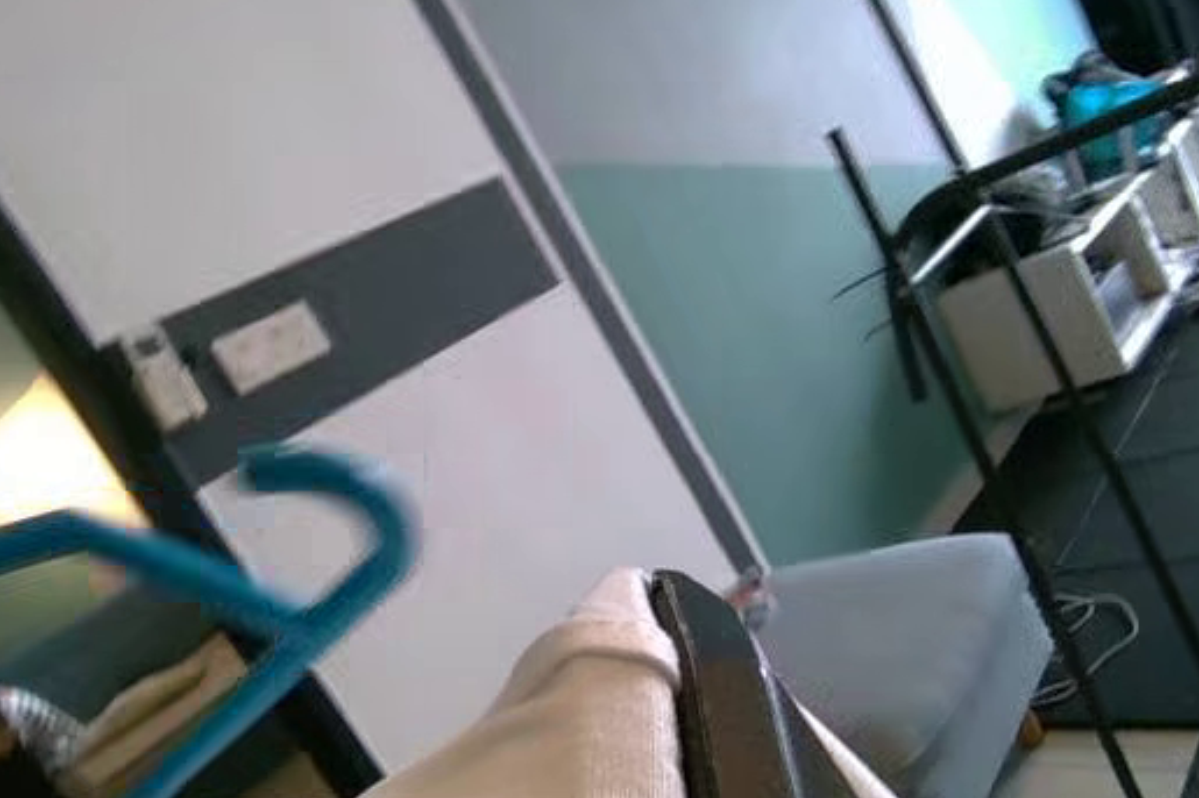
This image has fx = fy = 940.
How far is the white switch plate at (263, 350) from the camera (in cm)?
126.2
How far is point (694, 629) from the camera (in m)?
0.089
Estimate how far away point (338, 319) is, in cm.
128.3
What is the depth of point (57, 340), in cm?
110.1
